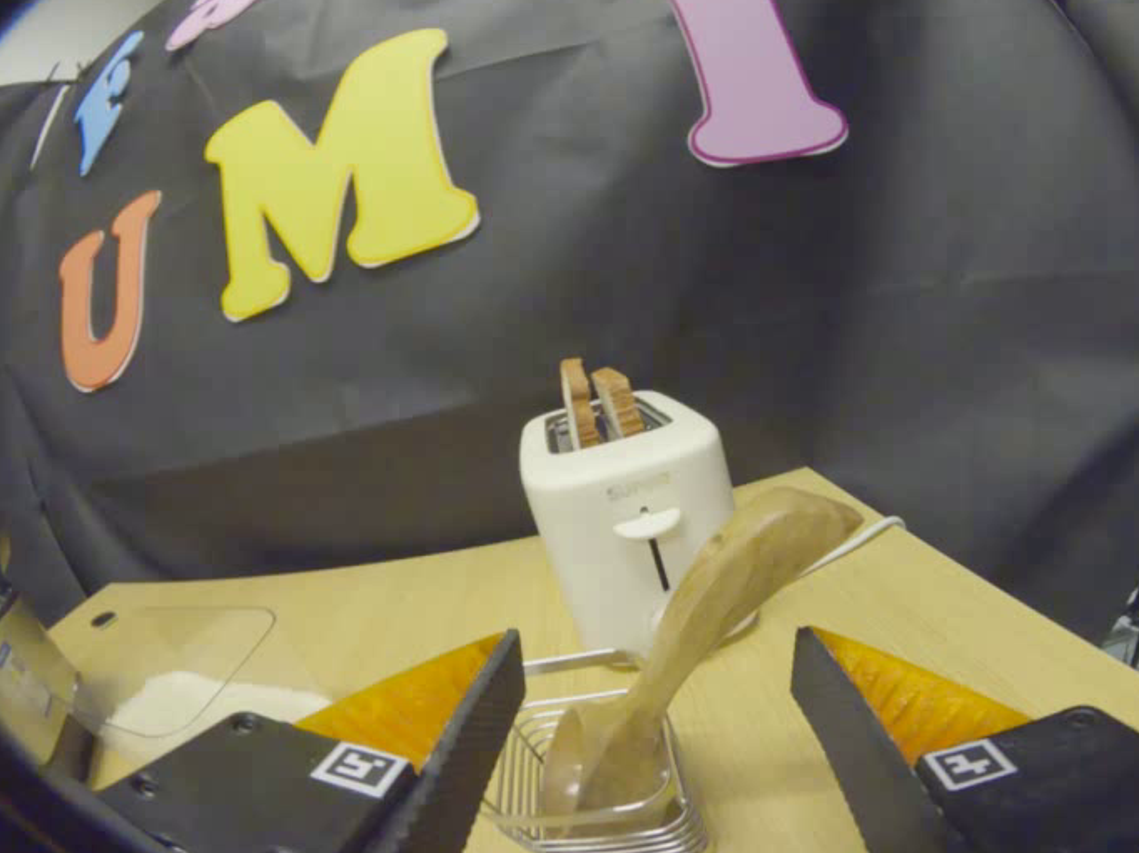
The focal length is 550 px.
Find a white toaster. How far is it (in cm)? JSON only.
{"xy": [633, 493], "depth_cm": 30.6}
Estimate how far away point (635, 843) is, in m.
0.144
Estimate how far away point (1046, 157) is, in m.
0.386
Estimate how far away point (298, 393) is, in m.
0.530
